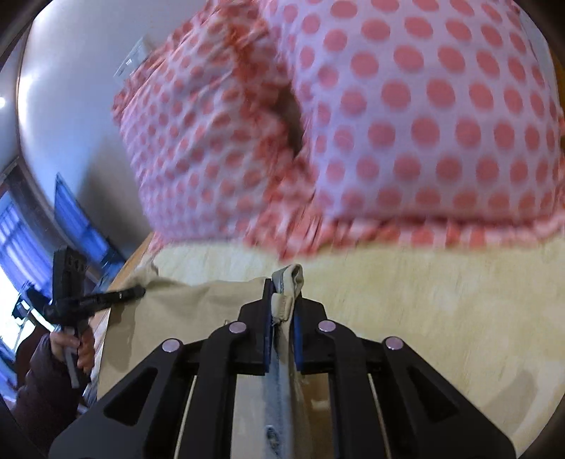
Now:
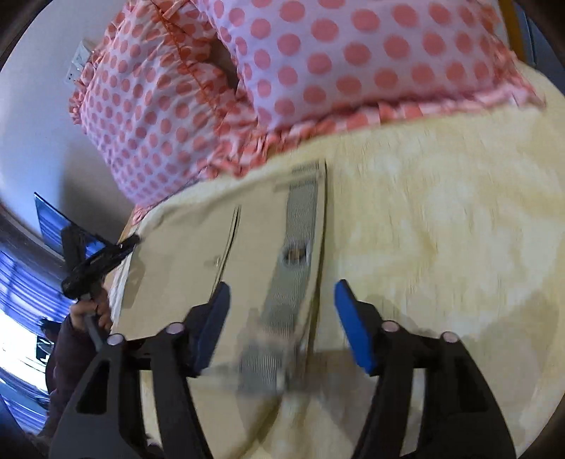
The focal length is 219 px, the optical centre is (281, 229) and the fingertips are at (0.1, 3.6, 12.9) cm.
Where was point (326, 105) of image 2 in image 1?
[397, 211]
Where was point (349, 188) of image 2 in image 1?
[405, 320]
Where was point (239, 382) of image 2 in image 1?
out of view
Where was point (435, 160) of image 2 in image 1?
[489, 304]
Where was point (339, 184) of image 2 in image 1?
[395, 313]
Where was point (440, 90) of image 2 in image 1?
[507, 218]
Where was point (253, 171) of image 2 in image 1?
[299, 258]
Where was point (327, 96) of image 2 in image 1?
[401, 202]
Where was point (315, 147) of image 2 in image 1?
[375, 257]
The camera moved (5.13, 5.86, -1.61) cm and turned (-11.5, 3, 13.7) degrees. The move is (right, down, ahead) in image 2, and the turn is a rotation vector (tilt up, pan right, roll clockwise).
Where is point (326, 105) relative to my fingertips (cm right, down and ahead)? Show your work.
In image 1: (397, 211)
Lens distortion: too large to triangulate
Depth by eye: about 23.7 cm
Right of the camera: about 5.6 cm
Down from the camera: about -15.3 cm
Offset = (right, down, depth) - fingertips = (5.6, -15.3, 23.7) - (0.1, 3.6, 12.9) = (5.5, -18.9, 10.8) cm
Between the fingers? no
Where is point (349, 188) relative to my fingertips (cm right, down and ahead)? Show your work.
In image 1: (405, 320)
Lens distortion: too large to triangulate
Depth by eye: about 19.1 cm
Right of the camera: about 6.2 cm
Down from the camera: about -3.8 cm
Offset = (right, down, depth) - fingertips = (6.2, -3.8, 19.1) - (0.1, 3.6, 12.9) = (6.1, -7.4, 6.2) cm
Between the fingers? no
